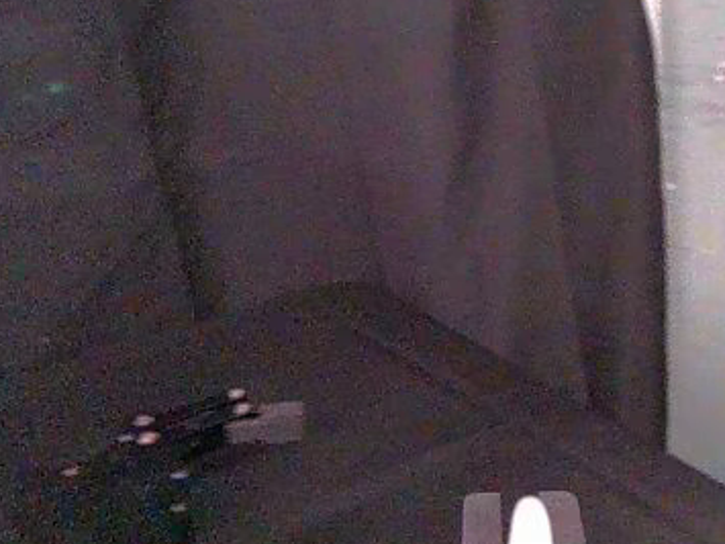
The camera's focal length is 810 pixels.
Prompt: Would you say the spot at pixel (505, 293) or the spot at pixel (68, 95) is farther from the camera?
Response: The more distant is the spot at pixel (505, 293).

Prompt: What depth does the camera see the spot at pixel (405, 191) at? A rough figure will do.
Response: 0.84 meters from the camera.

Prompt: The spot at pixel (282, 297) is how far from the camera? A rough figure will do.
Response: Looks like 0.85 meters.

